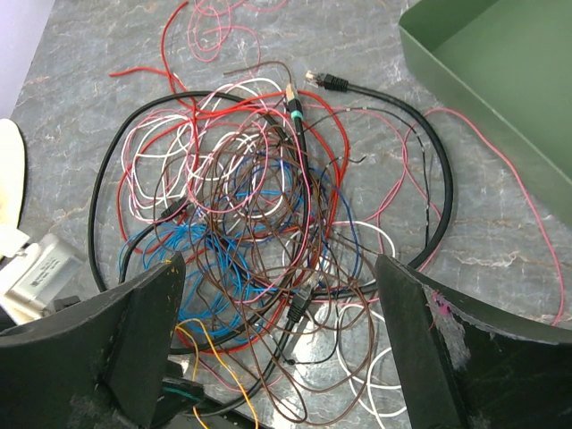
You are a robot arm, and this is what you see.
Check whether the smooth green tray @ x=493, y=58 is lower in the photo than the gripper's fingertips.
no
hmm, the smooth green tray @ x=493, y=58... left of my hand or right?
right
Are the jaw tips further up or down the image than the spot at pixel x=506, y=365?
up
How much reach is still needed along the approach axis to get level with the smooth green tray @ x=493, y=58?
0.202 metres
